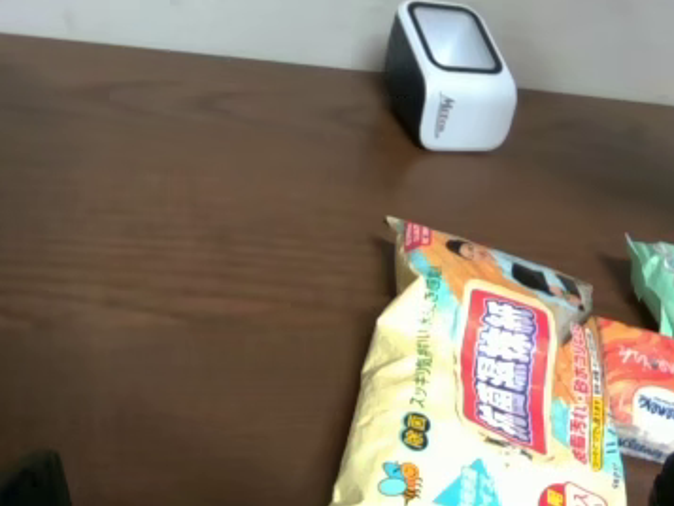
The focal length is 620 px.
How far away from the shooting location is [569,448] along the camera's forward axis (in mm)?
263

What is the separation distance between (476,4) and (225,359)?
0.457 metres

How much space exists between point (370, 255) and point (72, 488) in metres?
0.215

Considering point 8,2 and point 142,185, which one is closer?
point 142,185

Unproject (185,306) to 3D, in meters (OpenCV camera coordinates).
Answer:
(-0.079, 0.028, 0.323)

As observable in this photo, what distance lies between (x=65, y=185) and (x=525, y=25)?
46.8cm

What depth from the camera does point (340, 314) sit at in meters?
0.341

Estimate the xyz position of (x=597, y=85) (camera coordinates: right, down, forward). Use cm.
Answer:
(29.2, -18.7, 68.1)

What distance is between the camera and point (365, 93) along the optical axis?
0.573 meters

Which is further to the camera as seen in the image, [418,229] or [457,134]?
[457,134]

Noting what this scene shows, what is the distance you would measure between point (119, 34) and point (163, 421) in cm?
40.4

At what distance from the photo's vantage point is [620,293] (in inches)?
16.09

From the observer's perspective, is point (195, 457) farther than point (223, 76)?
No

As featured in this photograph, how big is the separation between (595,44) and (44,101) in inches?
21.14

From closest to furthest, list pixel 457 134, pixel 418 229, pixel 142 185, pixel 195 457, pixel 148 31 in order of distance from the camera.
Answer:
pixel 195 457
pixel 418 229
pixel 142 185
pixel 457 134
pixel 148 31

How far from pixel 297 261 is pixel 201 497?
0.158 m

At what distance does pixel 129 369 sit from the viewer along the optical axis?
28.5 cm

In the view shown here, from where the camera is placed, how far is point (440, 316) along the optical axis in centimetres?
29.7

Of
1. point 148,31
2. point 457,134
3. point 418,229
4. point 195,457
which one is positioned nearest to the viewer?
point 195,457

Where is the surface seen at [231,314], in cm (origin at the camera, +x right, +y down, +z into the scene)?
(-5.6, 3.3, 32.5)

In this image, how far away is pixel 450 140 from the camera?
0.504 meters

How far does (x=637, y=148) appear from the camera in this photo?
0.601m

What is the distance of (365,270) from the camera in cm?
37.4
